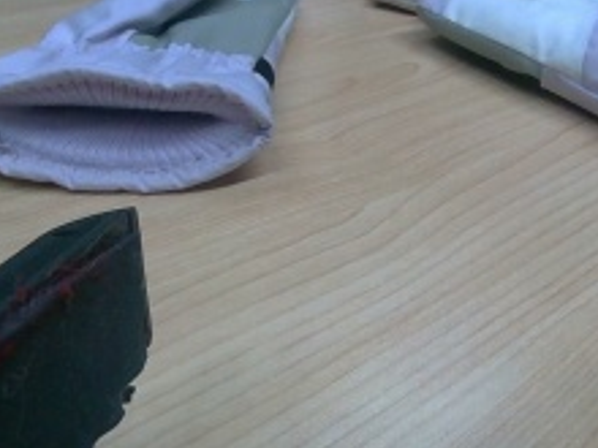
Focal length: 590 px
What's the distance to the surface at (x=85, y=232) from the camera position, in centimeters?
About 8.3cm from the camera.

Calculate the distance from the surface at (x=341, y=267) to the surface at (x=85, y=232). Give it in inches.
~4.7in

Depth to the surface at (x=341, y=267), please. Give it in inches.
7.6in, roughly.

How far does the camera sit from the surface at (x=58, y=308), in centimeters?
It's roughly 7.1cm from the lens.

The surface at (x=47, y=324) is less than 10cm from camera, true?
Yes.

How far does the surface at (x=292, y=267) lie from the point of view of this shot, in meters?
That's 0.193m.

